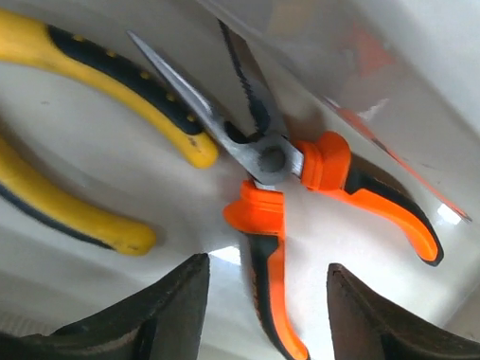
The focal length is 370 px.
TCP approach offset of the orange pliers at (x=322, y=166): 1.8 centimetres.
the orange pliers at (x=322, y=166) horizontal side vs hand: Right.
